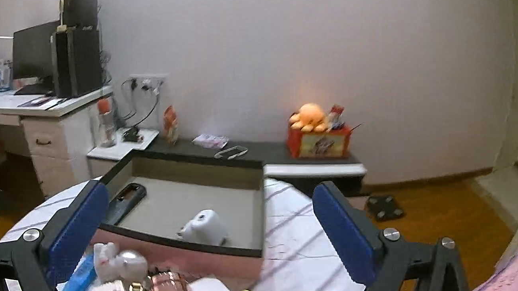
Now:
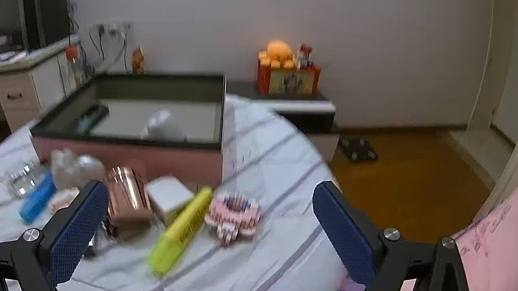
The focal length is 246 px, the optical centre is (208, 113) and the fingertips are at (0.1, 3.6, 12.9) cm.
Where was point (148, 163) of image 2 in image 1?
[190, 261]
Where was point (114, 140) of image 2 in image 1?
[158, 239]
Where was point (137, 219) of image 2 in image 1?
out of view
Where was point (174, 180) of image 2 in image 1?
[216, 281]
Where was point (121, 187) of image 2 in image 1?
[167, 290]
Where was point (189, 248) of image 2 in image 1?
out of view
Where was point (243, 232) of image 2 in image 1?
out of view
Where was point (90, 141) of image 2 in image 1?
[133, 237]
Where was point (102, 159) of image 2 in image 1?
[145, 255]
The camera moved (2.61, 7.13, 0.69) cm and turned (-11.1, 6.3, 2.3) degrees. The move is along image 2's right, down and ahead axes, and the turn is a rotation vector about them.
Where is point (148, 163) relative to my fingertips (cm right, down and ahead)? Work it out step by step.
In image 1: (190, 261)
Lens distortion: too large to triangulate
Depth by eye ≈ 28.0 cm
Right of the camera ≈ -7.2 cm
Down from the camera ≈ 5.8 cm
Offset = (right, down, depth) − fingertips = (-7.2, 5.8, 28.0) − (0.1, 3.6, 12.9) = (-7.3, 2.2, 15.1) cm
Would the fingertips close on that exact spot? no
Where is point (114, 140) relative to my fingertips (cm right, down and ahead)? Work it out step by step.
In image 1: (158, 239)
Lens distortion: too large to triangulate
Depth by eye ≈ 27.2 cm
Right of the camera ≈ -11.0 cm
Down from the camera ≈ 3.1 cm
Offset = (right, down, depth) − fingertips = (-11.0, 3.1, 27.2) − (0.1, 3.6, 12.9) = (-11.1, -0.5, 14.3) cm
Would the fingertips close on that exact spot? no
